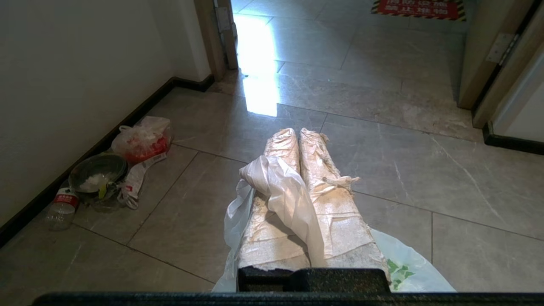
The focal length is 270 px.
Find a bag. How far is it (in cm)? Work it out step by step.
Location: (142, 141)
Endpoints: (137, 124), (150, 158)
Size in pixels = sqrt((150 - 137)^2 + (158 - 124)^2) = 36 px
Physical size ≈ 14.0 cm
Depth = focal length * physical size / size in pixels = 270 * 14.0 / 36 = 105.0 cm
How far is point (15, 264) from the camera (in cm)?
79.1
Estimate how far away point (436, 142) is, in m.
1.025
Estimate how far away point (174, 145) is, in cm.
109.9
